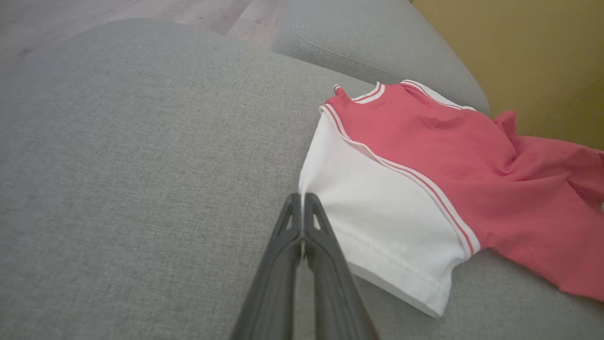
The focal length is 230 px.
Query: How much more remote from the camera is the surface at (435,13) than the surface at (558,233)?
(A) 303 millimetres
(B) 779 millimetres
(C) 486 millimetres
(D) 189 millimetres
Result: (B)
Query: Please report the distance between the lens and the surface at (208,182).
(A) 33 millimetres
(B) 72 millimetres
(C) 154 millimetres
(D) 333 millimetres
Result: (C)
Query: How far from the surface at (435,13) is the surface at (243,250)?
(A) 1289 millimetres
(B) 2505 millimetres
Result: (A)
Query: Less than 100 millimetres between the lens and the surface at (116,64)?
(A) Yes
(B) No
Result: (B)
Query: Can you tell how far the surface at (398,148) is from the camera?
(A) 223 millimetres
(B) 1047 millimetres
(C) 483 millimetres
Result: (A)
Query: Relative to the camera, is the surface at (281,60) farther off than the surface at (243,250)?
(A) No
(B) Yes
Result: (B)
